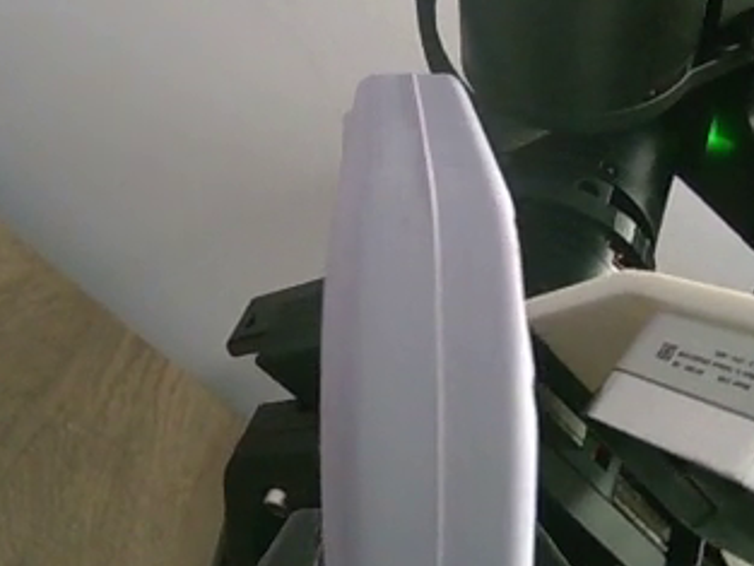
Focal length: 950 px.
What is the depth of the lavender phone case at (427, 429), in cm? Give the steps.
Real size ~ 1.4 cm
Edges: (321, 429), (535, 429)
Apparent size = 535 - 321 = 214 px
Depth = focal length * real size / apparent size = 950 * 1.4 / 214 = 6.2 cm
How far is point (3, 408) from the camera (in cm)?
53.8
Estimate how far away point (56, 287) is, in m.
0.674
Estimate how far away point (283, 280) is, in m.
0.765
